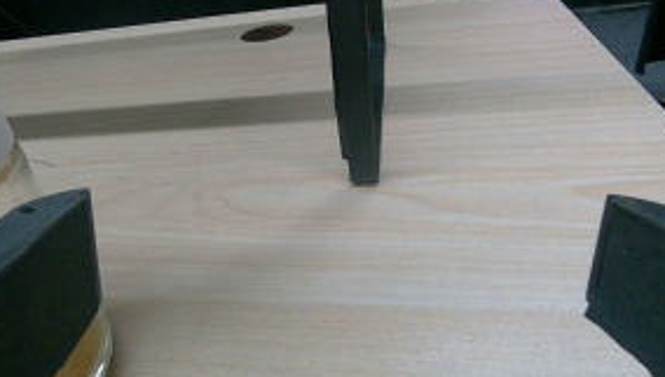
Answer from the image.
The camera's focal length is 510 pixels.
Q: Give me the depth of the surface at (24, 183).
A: It's 13.1 centimetres away.
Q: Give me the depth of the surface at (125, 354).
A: It's 18.4 centimetres away.
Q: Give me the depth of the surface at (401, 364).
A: It's 17.1 centimetres away.
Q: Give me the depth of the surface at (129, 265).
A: It's 22.7 centimetres away.
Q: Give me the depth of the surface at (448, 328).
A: It's 18.1 centimetres away.
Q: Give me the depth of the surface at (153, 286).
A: It's 21.3 centimetres away.
